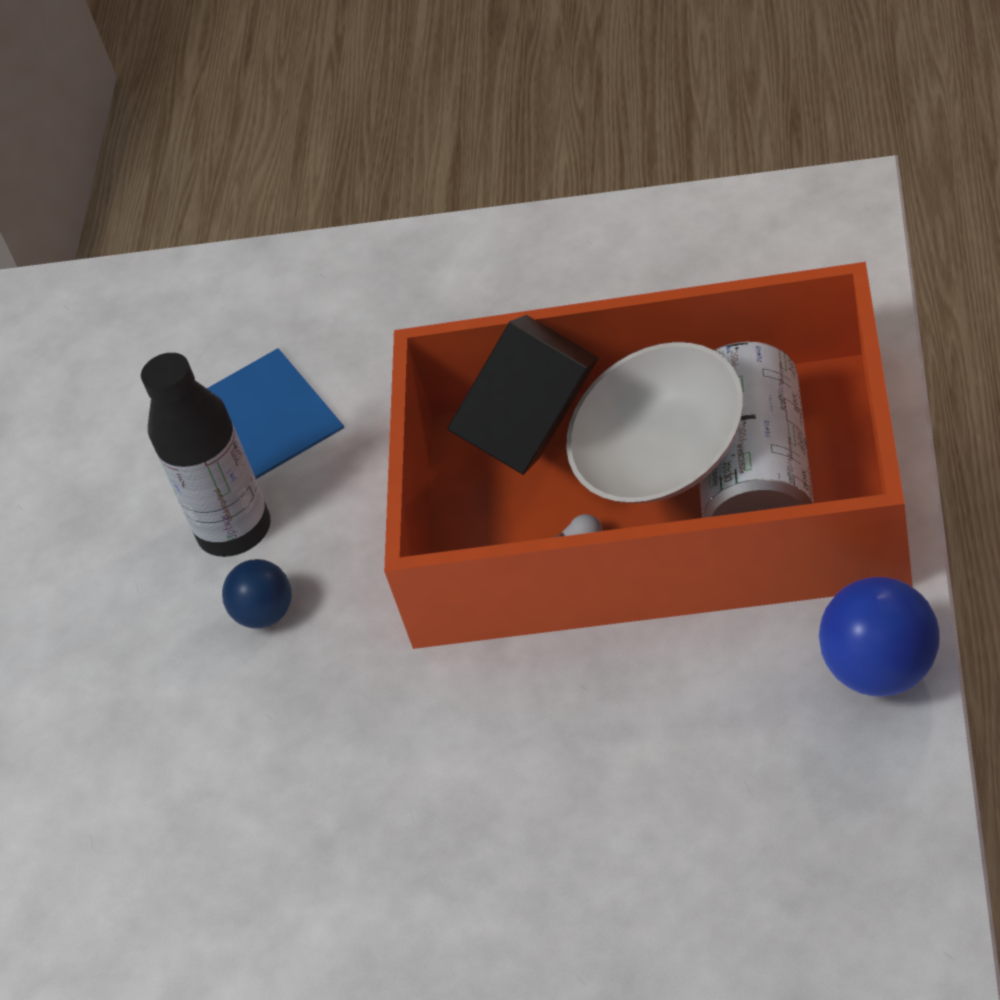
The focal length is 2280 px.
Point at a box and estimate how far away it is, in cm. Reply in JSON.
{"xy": [522, 393], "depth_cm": 134.6}
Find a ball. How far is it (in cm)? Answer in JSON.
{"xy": [879, 636], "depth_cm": 124.0}
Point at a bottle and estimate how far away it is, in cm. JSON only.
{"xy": [203, 459], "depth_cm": 139.0}
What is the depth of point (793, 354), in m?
1.459
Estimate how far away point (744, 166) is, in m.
2.923
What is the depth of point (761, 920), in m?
1.208
